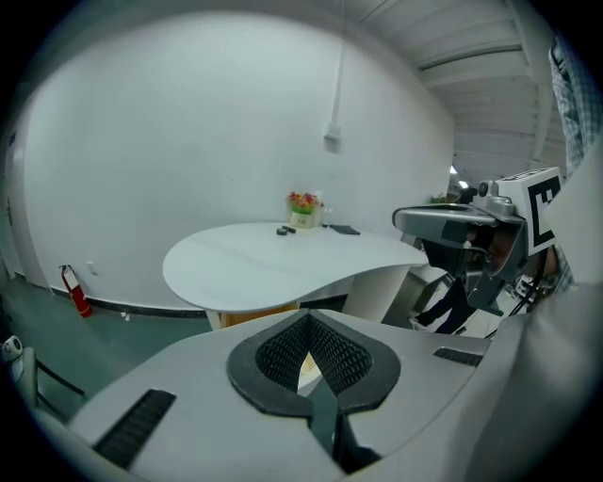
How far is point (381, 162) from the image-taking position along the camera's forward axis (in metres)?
0.91

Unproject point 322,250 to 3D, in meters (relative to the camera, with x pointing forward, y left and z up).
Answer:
(0.538, -0.072, -0.040)

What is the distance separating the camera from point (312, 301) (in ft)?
3.94

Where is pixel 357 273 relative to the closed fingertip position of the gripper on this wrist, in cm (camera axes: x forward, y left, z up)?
(30.7, -15.7, -4.9)

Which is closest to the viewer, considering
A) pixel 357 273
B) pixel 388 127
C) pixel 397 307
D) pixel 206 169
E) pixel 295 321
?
pixel 295 321

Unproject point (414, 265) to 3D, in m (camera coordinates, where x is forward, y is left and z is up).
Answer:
(0.556, -0.508, -0.118)

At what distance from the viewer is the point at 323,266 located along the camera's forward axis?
0.43 m

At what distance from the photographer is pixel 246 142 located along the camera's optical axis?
61.3 centimetres

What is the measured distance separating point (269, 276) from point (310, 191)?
628 mm

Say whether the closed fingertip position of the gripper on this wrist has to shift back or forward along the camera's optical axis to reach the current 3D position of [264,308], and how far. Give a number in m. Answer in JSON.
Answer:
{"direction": "forward", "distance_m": 0.140}

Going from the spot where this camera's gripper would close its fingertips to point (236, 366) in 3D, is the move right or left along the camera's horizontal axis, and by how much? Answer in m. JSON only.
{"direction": "left", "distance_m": 0.037}

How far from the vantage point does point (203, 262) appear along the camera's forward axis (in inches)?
13.49

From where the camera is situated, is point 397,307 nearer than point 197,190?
No

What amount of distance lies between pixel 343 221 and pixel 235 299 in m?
0.87

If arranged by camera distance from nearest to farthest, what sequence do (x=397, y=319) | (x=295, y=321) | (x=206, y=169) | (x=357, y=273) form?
1. (x=295, y=321)
2. (x=357, y=273)
3. (x=206, y=169)
4. (x=397, y=319)

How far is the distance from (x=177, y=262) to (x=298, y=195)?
25.30 inches

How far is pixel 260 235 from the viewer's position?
595 mm

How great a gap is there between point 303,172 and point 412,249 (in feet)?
2.59

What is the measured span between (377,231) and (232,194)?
110.2 centimetres

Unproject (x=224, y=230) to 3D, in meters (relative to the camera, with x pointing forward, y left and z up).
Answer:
(0.591, 0.357, 0.047)

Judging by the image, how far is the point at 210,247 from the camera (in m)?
0.43

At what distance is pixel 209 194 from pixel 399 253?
1025 mm

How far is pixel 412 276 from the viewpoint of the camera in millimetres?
1155

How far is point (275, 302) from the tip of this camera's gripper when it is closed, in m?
0.18

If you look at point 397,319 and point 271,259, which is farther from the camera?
point 397,319

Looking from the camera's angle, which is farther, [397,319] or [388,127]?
[397,319]

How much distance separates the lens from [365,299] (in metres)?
0.77
